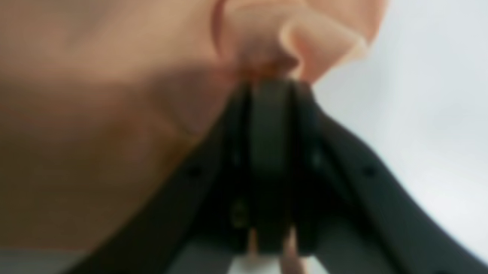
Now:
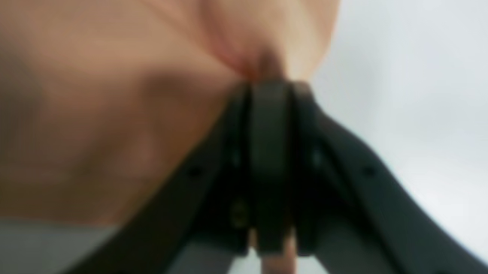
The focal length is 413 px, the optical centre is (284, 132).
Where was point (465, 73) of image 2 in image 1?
out of view
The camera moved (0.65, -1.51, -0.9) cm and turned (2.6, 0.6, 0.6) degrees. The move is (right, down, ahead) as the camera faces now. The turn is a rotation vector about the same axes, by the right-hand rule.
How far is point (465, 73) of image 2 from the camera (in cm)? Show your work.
Same point in image 1: out of view, so can't triangulate
Depth ≈ 18.1 cm
